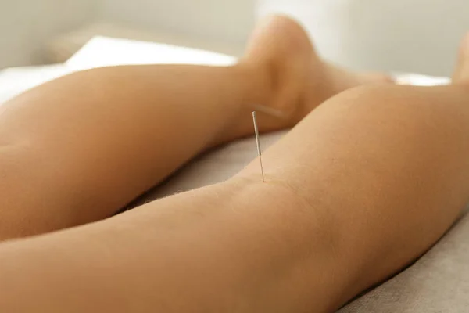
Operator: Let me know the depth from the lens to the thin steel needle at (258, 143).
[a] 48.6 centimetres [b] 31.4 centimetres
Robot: a
